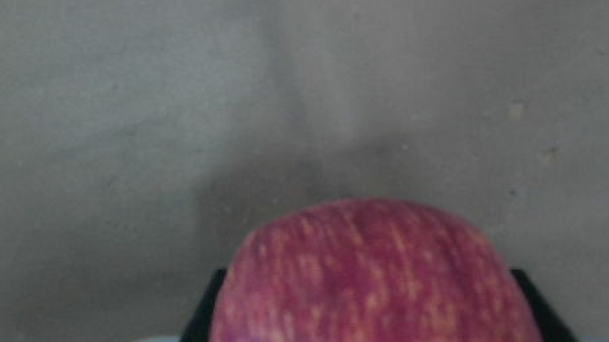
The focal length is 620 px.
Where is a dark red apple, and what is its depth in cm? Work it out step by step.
Pixel: (361, 309)
Edge pixels: (215, 309), (529, 309)
Apparent span = 529 - 215 = 314 px
Real span ~ 5.5 cm
Depth = focal length * real span / apparent span = 620 * 5.5 / 314 = 10.9 cm
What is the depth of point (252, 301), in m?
0.105
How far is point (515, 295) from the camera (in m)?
0.112
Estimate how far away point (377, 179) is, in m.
0.146
